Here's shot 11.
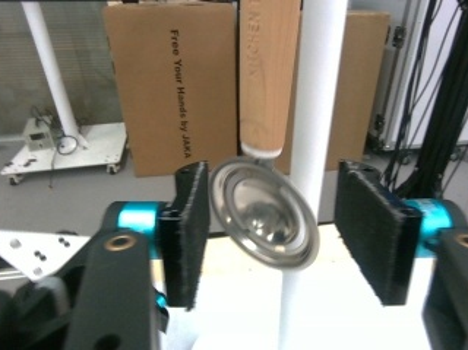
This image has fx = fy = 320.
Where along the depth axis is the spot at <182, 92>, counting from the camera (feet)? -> Approximately 5.7 ft.
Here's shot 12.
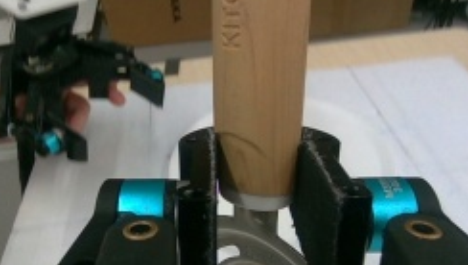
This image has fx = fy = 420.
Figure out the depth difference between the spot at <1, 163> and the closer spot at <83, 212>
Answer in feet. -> Approximately 3.5 ft.
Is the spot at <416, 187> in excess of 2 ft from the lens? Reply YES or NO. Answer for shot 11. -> YES.
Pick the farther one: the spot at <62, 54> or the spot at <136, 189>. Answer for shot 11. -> The spot at <62, 54>.
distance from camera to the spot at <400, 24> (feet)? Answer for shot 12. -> Approximately 6.6 ft.
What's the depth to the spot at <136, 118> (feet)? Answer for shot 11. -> Approximately 5.8 ft.
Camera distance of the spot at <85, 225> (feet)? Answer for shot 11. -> Approximately 5.1 ft.
